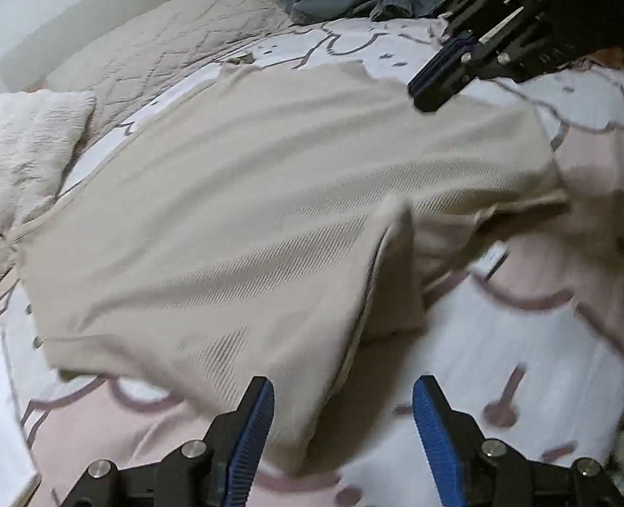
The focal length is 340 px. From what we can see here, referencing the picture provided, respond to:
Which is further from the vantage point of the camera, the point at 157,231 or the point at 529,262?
the point at 157,231

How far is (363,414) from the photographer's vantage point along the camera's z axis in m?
0.18

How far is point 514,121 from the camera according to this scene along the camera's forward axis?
0.32m

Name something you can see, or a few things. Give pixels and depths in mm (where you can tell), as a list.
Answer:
- fluffy pillow (13, 156)
- beige waffle-knit garment (257, 210): 311 mm

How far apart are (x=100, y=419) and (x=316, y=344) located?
20.6cm

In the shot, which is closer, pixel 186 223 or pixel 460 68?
pixel 460 68

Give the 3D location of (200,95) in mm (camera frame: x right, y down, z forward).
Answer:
(-220, -312, 572)

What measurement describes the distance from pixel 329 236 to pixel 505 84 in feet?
1.17

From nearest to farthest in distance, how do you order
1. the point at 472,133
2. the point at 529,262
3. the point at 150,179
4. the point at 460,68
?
the point at 460,68 < the point at 529,262 < the point at 472,133 < the point at 150,179

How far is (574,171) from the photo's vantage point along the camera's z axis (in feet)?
0.82

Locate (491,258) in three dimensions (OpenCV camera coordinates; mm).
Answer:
(131, 1, 221)

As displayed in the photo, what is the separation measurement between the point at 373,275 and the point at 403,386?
2.87 inches

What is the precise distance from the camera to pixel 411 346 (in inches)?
7.70

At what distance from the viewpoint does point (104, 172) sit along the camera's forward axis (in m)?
0.50

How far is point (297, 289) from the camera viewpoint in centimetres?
24.3

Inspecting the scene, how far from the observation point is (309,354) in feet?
0.52

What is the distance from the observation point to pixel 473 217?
0.24 metres

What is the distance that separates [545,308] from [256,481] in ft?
0.72
